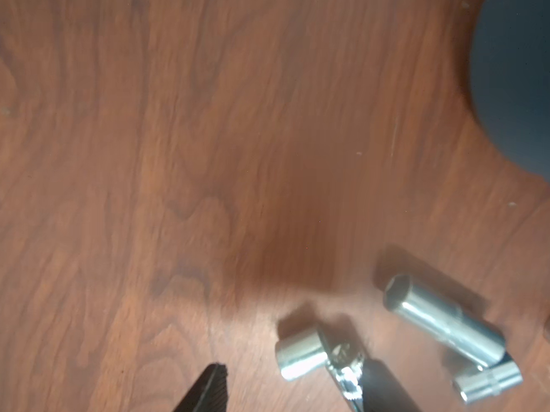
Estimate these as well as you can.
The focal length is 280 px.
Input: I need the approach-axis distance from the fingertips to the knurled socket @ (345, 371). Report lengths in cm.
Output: Roughly 1.1 centimeters.
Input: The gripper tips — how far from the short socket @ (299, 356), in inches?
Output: Approximately 0.7 inches.
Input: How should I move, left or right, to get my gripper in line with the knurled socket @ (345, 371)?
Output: Right, judging by the image.
